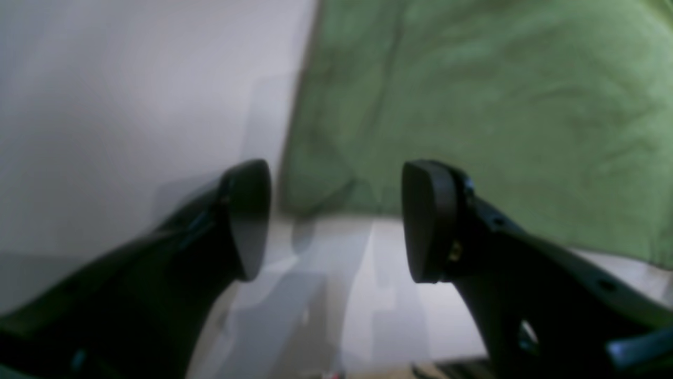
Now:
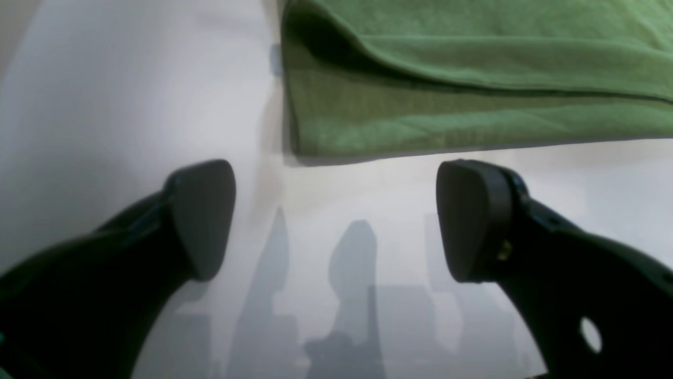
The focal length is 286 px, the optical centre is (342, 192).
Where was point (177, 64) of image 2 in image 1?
out of view
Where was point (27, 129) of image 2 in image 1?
out of view
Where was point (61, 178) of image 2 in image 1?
out of view
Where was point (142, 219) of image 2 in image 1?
on the gripper
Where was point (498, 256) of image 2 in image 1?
on the gripper
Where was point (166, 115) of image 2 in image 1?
out of view
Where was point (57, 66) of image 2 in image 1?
out of view
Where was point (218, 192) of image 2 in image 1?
on the gripper
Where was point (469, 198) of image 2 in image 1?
on the gripper
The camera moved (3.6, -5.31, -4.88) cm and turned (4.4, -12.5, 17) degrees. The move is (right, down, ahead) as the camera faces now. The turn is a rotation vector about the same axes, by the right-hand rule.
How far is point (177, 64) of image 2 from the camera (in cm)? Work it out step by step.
Match in image 1: out of view, so can't triangulate
Depth by eye ≈ 16.3 cm
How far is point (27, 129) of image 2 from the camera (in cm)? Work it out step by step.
Match in image 1: out of view, so can't triangulate
Depth by eye ≈ 15.3 cm
